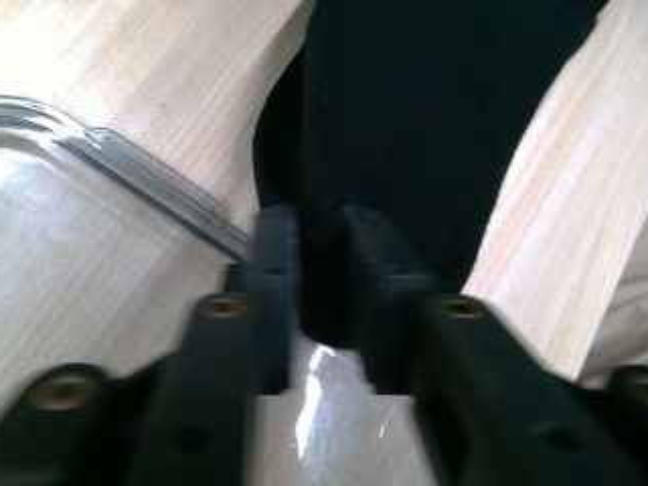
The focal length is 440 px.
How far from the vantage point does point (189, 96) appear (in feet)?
0.427

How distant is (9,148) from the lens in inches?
4.41

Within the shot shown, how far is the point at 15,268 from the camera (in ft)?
0.358

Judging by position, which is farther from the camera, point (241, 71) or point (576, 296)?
point (576, 296)

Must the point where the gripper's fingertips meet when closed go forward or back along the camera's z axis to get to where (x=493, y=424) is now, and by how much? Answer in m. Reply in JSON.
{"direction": "back", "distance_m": 0.061}

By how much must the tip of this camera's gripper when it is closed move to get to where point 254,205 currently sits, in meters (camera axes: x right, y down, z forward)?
(-0.022, -0.013, 0.019)

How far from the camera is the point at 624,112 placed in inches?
7.18

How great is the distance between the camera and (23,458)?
0.152ft

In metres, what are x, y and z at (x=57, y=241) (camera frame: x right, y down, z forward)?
(-0.072, 0.000, 0.113)

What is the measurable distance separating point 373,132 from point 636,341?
0.546 feet

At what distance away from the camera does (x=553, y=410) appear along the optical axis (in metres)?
0.053

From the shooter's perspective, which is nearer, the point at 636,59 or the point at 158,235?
the point at 158,235

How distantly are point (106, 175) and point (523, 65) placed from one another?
0.482 feet

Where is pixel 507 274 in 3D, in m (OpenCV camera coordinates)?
(0.062, 0.011, 0.155)

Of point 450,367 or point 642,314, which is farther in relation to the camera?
point 642,314

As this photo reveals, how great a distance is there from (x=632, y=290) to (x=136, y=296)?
21.3 centimetres

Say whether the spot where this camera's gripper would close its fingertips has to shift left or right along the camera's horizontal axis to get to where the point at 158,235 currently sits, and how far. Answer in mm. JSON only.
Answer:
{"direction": "left", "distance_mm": 47}

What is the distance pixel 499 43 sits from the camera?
6.28 inches

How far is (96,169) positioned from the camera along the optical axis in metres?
0.118

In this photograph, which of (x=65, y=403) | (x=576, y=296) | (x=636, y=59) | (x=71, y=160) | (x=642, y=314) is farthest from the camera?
(x=642, y=314)

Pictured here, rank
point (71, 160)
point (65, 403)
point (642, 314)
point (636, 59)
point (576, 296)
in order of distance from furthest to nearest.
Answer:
point (642, 314)
point (636, 59)
point (576, 296)
point (71, 160)
point (65, 403)

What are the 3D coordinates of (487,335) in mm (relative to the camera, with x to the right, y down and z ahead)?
(23, 13, 66)

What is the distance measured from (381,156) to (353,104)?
0.058 ft

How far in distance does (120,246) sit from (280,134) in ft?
0.180

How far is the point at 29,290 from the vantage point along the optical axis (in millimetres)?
110

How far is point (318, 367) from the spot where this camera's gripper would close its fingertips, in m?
0.039

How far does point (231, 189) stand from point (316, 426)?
0.074 meters
